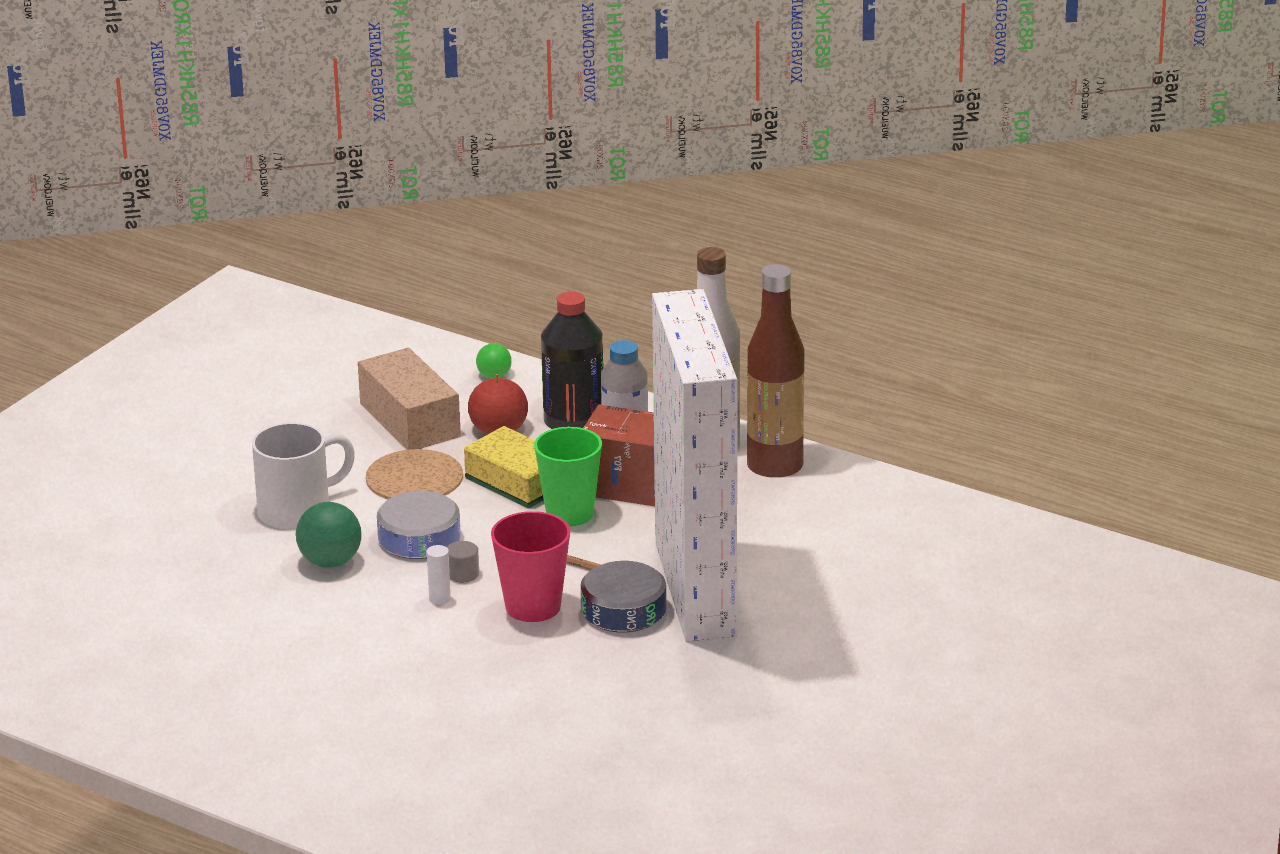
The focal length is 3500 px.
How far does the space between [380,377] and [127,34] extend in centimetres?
238.4

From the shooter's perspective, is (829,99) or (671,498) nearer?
(671,498)

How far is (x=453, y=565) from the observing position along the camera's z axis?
11.556ft

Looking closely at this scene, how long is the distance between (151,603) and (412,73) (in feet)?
9.043

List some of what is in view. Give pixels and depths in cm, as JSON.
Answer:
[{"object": "box", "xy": [409, 399], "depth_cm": 374.4}]

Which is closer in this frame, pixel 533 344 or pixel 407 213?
pixel 533 344

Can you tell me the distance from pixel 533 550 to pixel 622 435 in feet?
0.660

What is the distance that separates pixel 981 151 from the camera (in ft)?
21.048

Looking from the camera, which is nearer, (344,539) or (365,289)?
(344,539)

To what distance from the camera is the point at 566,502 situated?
3601 millimetres

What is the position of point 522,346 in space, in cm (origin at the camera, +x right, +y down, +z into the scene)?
(-19.5, -13.4, 580.3)

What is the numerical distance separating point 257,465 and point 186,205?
2.654m

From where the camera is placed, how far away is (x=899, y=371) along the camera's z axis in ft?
18.746

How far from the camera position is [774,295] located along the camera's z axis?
3.606m

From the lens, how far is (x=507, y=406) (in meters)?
3.746

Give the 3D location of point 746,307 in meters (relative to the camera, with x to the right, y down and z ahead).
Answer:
(0.180, -0.202, 5.910)

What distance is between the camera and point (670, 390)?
132.87 inches

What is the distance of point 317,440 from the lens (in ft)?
11.928
